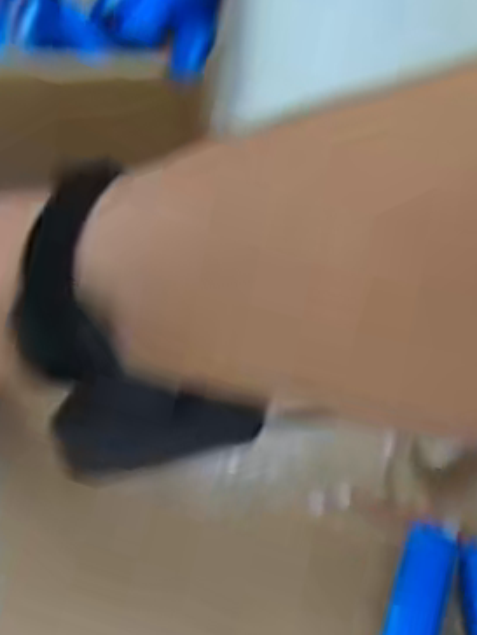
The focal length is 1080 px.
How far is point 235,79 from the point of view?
63.1 centimetres

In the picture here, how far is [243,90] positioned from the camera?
24.94 inches

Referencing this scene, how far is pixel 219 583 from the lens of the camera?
41.4 cm

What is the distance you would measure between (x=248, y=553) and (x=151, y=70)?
0.630 ft

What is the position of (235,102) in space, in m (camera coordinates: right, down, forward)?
(-0.002, -0.121, 0.639)

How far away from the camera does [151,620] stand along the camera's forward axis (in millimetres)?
410

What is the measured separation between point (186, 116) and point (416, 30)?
20.0cm

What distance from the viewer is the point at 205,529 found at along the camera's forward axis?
0.426 meters

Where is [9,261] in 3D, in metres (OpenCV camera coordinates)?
(-0.071, -0.017, 0.339)

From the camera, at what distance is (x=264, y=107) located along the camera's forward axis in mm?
635

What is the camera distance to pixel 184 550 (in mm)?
424

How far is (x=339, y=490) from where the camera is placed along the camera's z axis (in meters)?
0.380

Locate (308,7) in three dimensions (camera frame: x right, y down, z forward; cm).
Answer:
(3.7, -16.3, 60.3)

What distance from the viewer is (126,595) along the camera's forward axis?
41.4 centimetres
